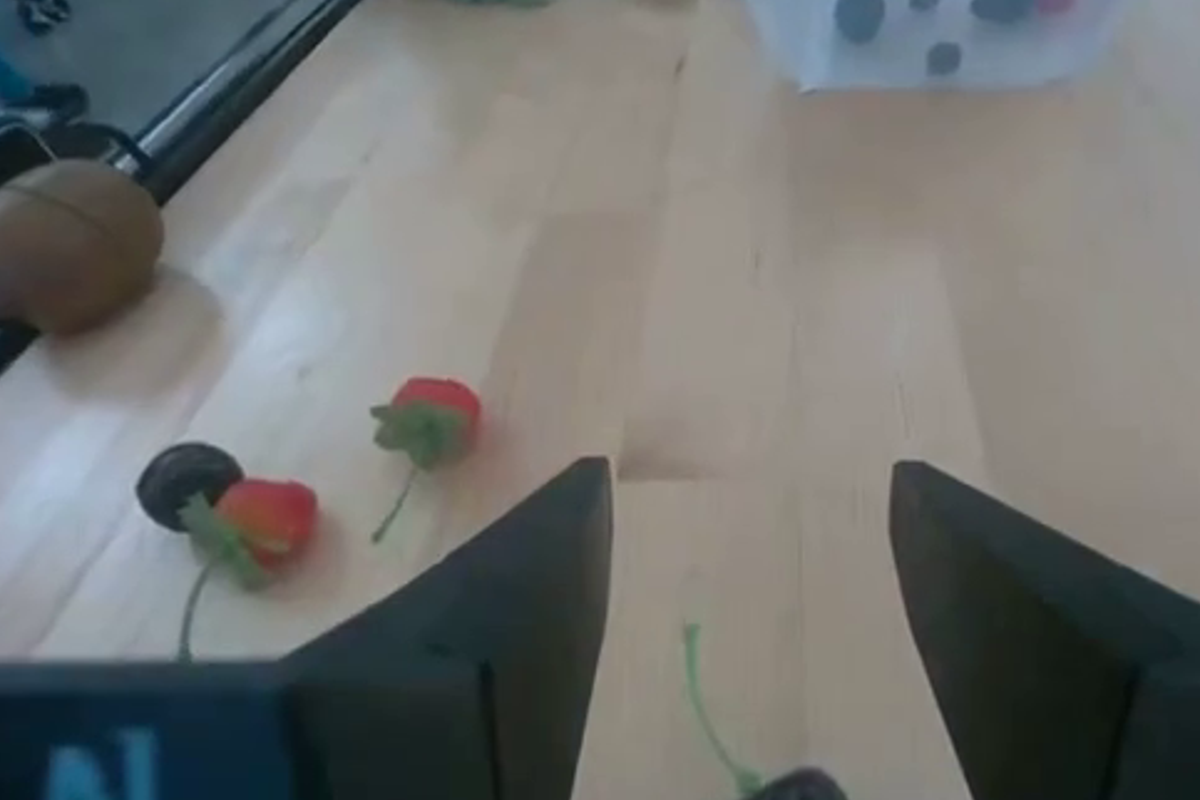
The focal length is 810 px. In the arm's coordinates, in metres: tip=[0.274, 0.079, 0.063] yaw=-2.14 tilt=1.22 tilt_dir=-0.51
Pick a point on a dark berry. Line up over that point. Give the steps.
Dark berry: at (192, 470)
Spot straight below the gripper: (798, 750)
Offset right in the image ~ -0.147 m
Offset up in the image ~ 0.069 m
Image right, in the arm's axes = (cos(yaw), sin(yaw)) = (cos(-2.14), sin(-2.14)) = (-0.539, -0.842)
Image up, in the arm's axes = (-sin(yaw), cos(yaw)) = (0.842, -0.539)
Move = offset right * image right + offset up * image up = -0.147 * (-0.539, -0.842) + 0.069 * (0.842, -0.539) = (0.137, 0.087) m
Goal = tip + move = (0.274, 0.079) + (0.137, 0.087) = (0.411, 0.166) m
Length of the move = sqrt(0.137**2 + 0.087**2) = 0.162 m
Lined up before moving (within 0.02 m)? 0.162 >= 0.02, so no
